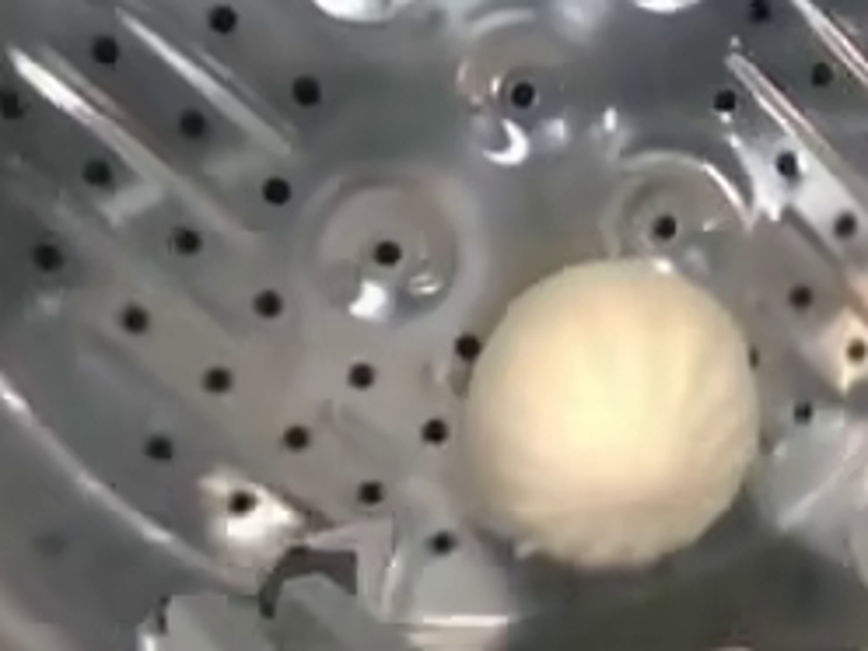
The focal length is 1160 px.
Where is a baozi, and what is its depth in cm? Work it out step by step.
Location: (607, 418)
Edge pixels: (568, 566), (660, 265)
Span in pixels = sqrt((660 - 568)^2 + (566 - 265)^2) = 315 px
Physical span: about 7.1 cm
Distance from the camera = focal length * physical span / span in pixels = 1160 * 7.1 / 315 = 26.1 cm
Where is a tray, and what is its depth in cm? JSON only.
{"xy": [498, 36], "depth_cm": 28.0}
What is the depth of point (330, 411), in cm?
29.4
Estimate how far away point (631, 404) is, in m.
0.25
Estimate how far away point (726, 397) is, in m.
0.26
